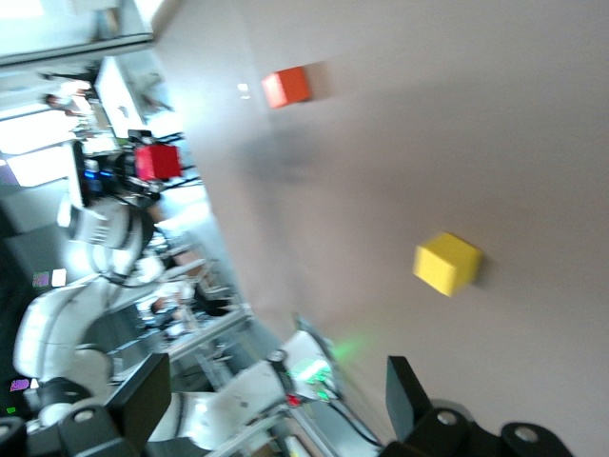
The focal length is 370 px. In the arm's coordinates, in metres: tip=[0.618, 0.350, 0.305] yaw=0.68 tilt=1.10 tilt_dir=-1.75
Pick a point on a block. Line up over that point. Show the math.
Block: pixel (447, 262)
Going straight down, the gripper lands at: (603, 157)
Gap right in the image ≈ -0.070 m
Gap up in the image ≈ -0.158 m
Image right, in the arm's axes = (cos(yaw), sin(yaw)) = (cos(0.68), sin(0.68)) = (0.778, 0.629)
Image up, in the arm's axes = (-sin(yaw), cos(yaw)) = (-0.629, 0.778)
Move = gap right × image right + gap up × image up = -0.070 × (0.778, 0.629) + (-0.158) × (-0.629, 0.778) = (0.045, -0.167) m
Target = tip + move = (0.618, 0.350) + (0.045, -0.167) = (0.663, 0.183) m
Distance to move = √(0.045² + (-0.167)²) = 0.173 m
Lined up before moving (within 0.02 m)? 0.173 ≥ 0.02, so no
